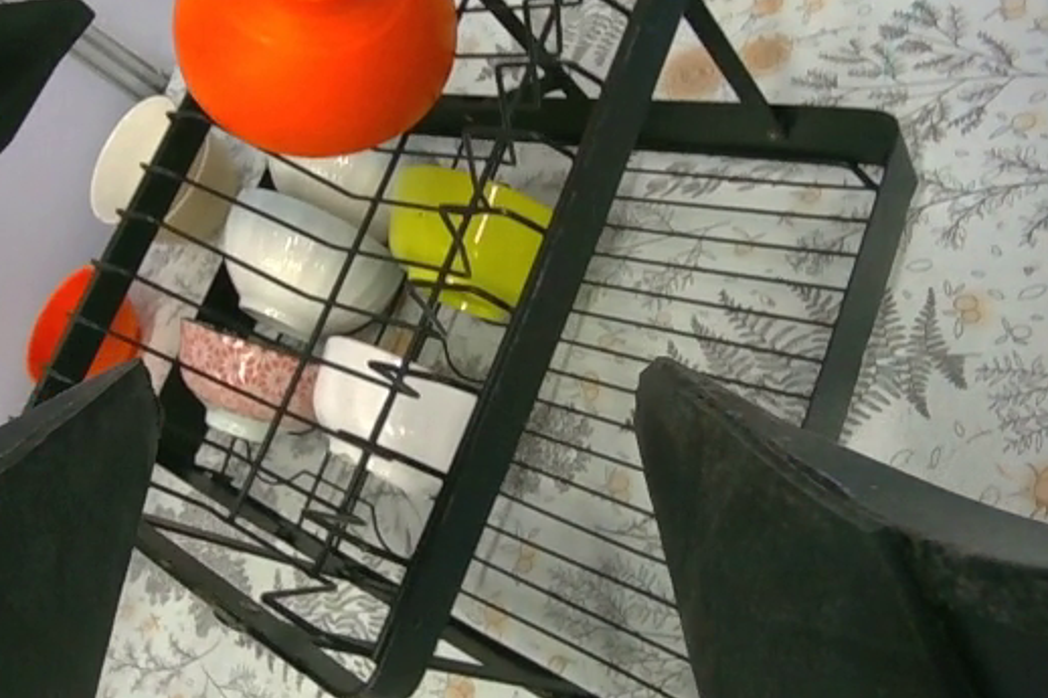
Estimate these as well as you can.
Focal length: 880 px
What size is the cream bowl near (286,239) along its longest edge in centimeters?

11 centimeters

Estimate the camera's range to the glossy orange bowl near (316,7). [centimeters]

30 centimeters

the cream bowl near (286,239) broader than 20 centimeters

no

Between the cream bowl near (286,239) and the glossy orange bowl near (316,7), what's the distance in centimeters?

23 centimeters

